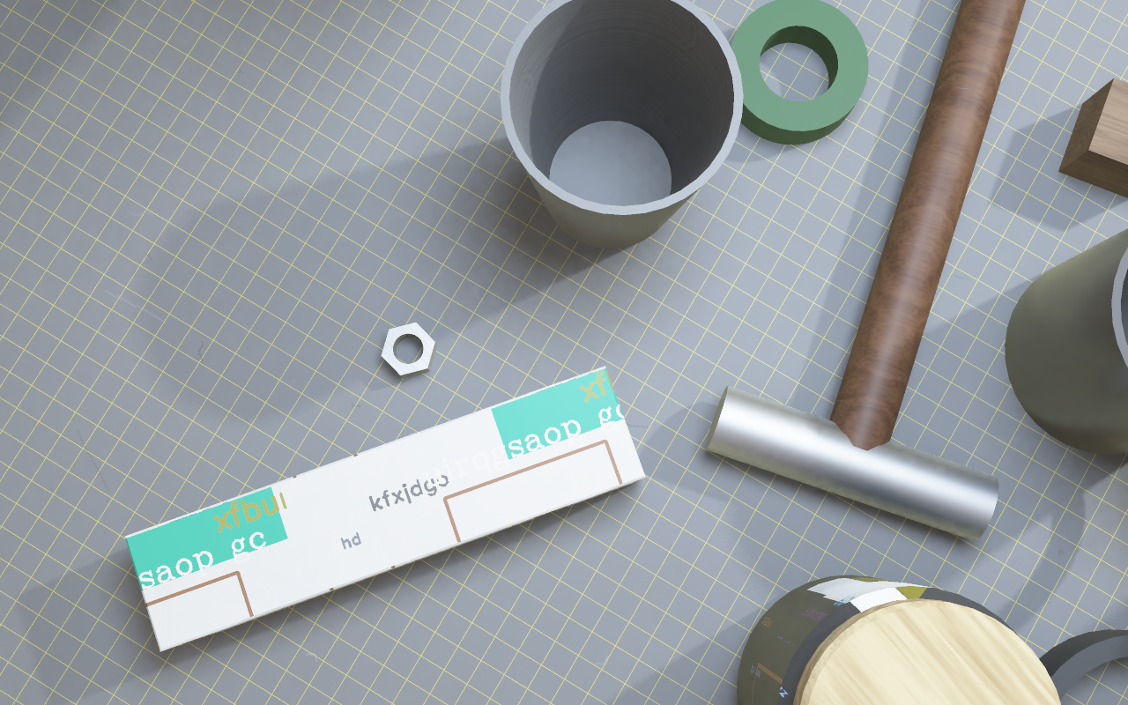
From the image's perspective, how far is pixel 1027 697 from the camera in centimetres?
39.6

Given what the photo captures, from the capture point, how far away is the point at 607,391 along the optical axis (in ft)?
1.607

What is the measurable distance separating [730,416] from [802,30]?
16.4 centimetres

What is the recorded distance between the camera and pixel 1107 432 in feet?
1.571

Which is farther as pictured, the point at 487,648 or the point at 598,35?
the point at 487,648

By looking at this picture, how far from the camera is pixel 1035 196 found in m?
0.539

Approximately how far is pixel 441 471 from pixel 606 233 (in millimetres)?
108

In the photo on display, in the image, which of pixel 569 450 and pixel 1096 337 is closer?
pixel 1096 337

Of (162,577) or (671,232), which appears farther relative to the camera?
(671,232)

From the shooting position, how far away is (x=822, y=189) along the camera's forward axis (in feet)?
1.770

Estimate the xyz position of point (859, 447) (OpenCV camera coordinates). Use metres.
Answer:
(0.114, 0.036, 0.500)

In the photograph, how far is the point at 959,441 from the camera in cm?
52.6

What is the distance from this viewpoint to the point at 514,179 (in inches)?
21.26

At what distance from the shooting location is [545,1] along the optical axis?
55.0 centimetres

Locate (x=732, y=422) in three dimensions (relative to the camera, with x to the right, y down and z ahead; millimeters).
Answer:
(65, 27, 500)

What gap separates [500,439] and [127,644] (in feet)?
0.568

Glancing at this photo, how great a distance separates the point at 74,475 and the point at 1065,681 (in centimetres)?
39.5
